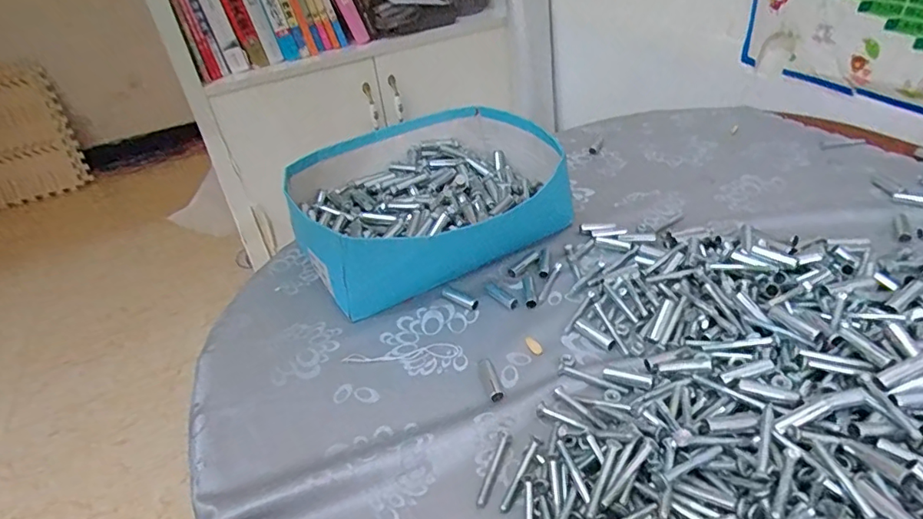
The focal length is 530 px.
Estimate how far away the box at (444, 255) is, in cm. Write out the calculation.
Endpoints: (302, 252), (558, 140)
Physical size ≈ 32.6 cm
Size in the image = sqrt((558 - 302)^2 + (252 - 140)^2) = 279 px
Depth = focal length * physical size / size in the image = 530 * 32.6 / 279 = 61.9 cm
